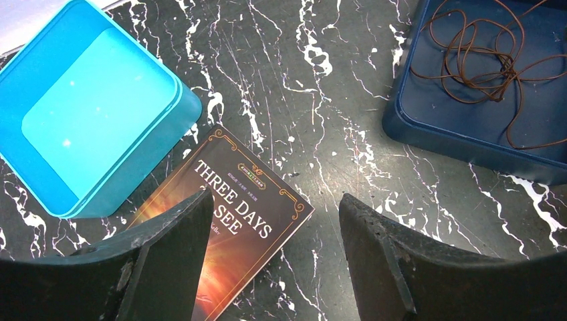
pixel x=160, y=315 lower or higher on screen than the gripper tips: lower
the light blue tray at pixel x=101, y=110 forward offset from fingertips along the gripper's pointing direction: 19 centimeters
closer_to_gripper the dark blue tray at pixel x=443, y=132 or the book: the book
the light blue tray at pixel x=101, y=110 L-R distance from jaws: 22 centimeters left
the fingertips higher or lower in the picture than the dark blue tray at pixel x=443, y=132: lower
